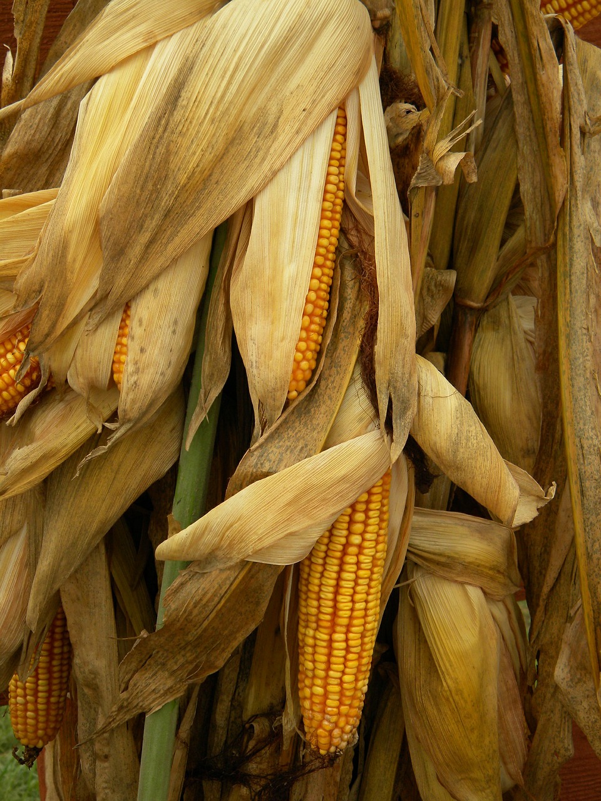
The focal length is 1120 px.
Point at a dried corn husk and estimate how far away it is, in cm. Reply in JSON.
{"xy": [99, 497], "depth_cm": 61.7}
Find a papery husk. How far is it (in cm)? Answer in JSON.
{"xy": [388, 277], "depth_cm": 56.6}
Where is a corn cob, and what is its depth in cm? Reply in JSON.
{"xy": [321, 265], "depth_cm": 56.9}
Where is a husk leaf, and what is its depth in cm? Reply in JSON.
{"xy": [280, 271], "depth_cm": 55.9}
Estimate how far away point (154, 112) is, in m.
0.556
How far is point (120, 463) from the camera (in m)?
0.619
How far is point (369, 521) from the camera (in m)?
0.576
